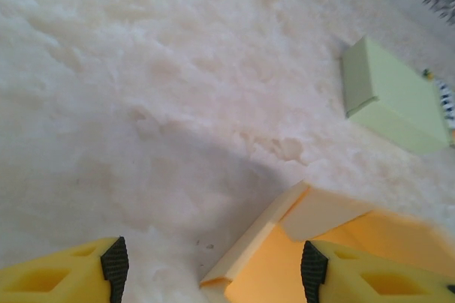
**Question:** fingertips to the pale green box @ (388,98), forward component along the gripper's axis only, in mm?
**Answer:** 265 mm.

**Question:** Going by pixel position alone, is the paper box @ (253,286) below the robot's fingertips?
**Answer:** Yes.

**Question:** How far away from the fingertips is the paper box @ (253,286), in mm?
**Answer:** 139 mm.

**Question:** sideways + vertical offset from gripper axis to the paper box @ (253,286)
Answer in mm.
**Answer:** 28 mm to the right, then 112 mm down.

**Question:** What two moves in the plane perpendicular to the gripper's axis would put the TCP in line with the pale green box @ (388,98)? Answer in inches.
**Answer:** 8.0 in to the right, then 1.1 in down.

